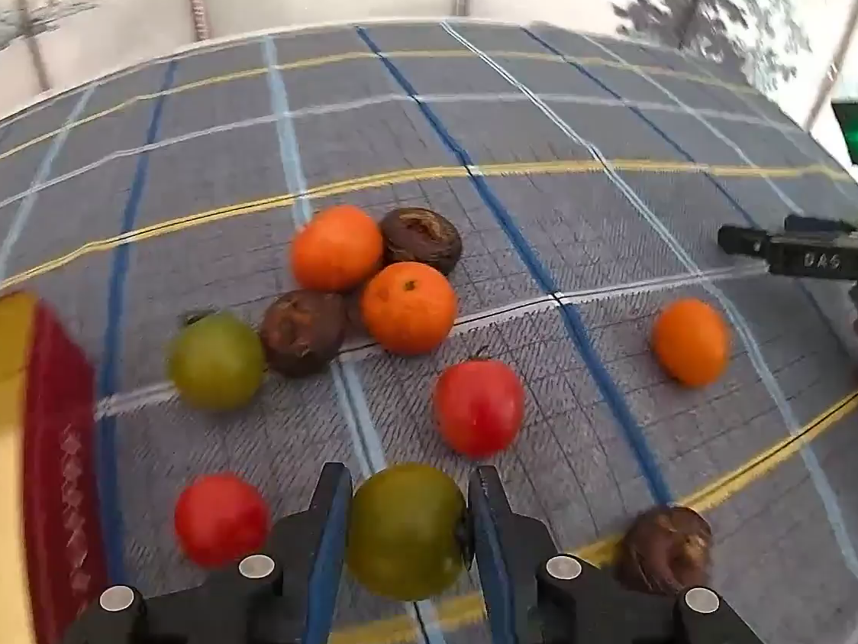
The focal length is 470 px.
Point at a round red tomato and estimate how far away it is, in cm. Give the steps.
Location: (479, 394)
Edge pixels: (434, 409), (523, 409)
Span in the image = 523 - 434 = 89 px
Real span ~ 3.0 cm
Depth = focal length * real span / span in the image = 470 * 3.0 / 89 = 15.8 cm
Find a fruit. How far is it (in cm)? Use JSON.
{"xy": [407, 515], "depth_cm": 10.8}
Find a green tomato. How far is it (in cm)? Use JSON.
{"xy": [216, 360], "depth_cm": 15.0}
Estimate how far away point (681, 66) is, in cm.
49.0
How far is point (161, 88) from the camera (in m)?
0.345
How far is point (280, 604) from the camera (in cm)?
7.0
